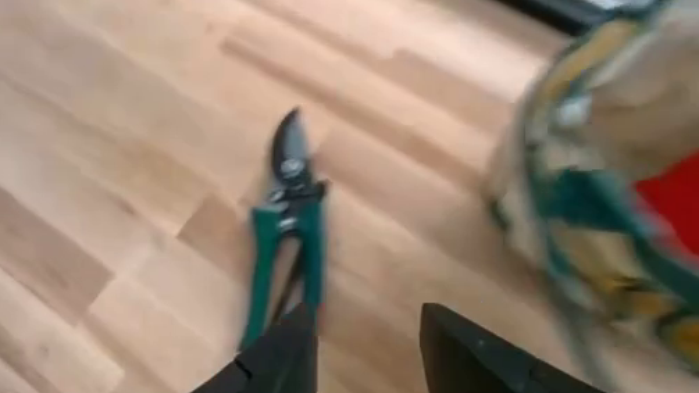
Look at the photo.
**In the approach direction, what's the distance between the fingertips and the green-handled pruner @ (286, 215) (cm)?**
18.3

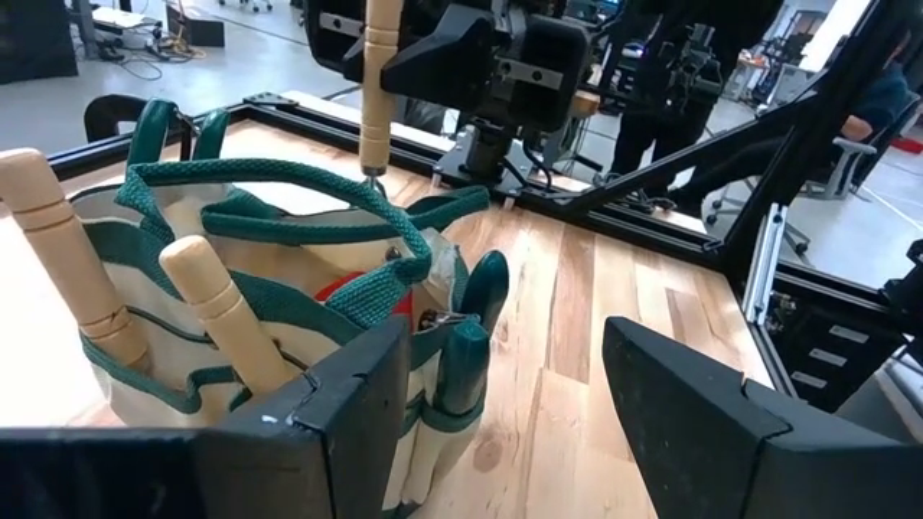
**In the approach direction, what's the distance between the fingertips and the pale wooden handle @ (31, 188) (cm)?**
3.3

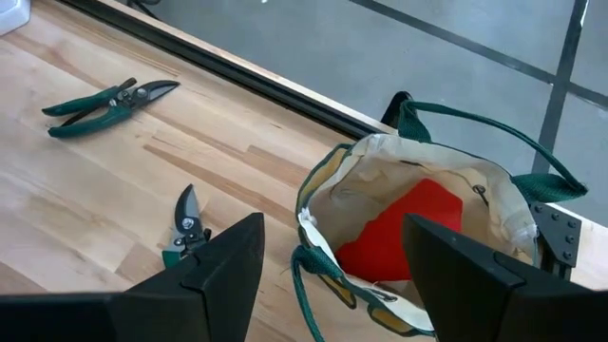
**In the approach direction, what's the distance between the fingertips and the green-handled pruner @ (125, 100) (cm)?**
30.7

